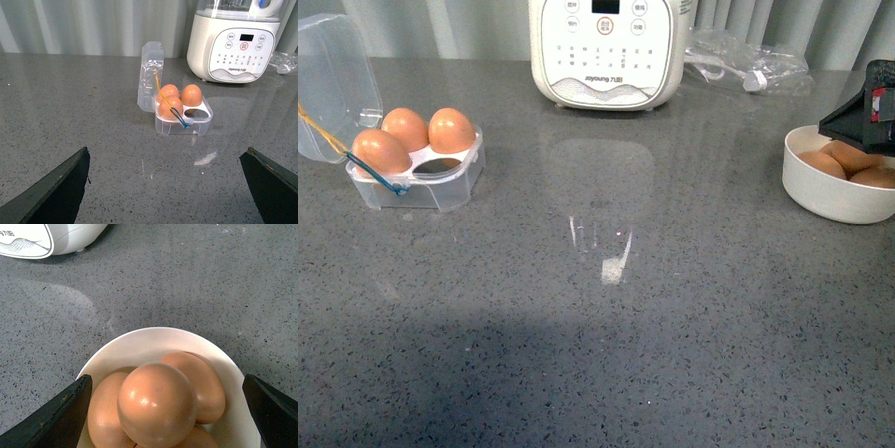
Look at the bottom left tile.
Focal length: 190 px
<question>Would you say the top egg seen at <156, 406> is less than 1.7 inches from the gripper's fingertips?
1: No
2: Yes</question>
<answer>2</answer>
